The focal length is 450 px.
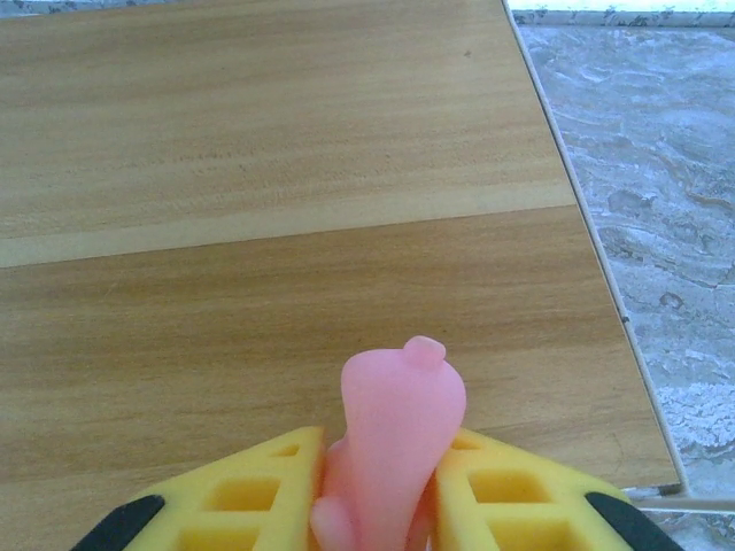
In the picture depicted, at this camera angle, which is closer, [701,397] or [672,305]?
[701,397]

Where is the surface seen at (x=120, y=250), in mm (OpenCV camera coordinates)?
(-156, -16, 278)

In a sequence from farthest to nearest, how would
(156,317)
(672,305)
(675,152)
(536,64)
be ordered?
(536,64), (675,152), (672,305), (156,317)

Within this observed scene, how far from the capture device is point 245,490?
0.07 m

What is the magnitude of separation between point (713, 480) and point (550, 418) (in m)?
0.11

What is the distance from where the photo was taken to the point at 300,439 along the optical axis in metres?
0.08

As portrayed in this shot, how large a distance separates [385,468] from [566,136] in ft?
1.14

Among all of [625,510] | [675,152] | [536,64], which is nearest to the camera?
[625,510]

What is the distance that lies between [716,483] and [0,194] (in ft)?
1.34

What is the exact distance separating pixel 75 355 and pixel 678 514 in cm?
34.3

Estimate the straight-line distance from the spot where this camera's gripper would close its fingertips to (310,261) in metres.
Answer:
0.19

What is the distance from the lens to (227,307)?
25.9cm

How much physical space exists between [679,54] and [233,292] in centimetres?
42.3

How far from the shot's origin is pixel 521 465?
0.235ft

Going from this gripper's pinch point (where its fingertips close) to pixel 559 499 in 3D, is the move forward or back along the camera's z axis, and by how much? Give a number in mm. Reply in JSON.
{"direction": "back", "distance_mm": 32}

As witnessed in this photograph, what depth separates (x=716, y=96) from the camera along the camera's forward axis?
14.40 inches

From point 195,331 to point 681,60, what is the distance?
0.45m

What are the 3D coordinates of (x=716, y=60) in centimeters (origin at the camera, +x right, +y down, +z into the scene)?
(29.8, -18.6, 38.3)

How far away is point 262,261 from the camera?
10.76 inches

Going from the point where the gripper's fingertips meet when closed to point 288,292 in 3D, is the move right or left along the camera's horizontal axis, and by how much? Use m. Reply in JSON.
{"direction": "left", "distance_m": 0.048}

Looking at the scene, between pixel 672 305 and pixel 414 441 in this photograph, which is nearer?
pixel 414 441

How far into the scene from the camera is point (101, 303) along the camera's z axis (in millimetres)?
261

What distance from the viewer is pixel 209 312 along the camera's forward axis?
257 millimetres

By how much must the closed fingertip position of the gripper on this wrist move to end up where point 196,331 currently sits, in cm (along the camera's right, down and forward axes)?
(-9.8, -0.4, 15.9)

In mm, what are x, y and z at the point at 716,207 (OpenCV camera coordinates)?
(251, -50, 322)

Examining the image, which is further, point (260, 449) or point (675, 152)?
point (675, 152)

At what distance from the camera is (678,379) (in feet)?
0.89
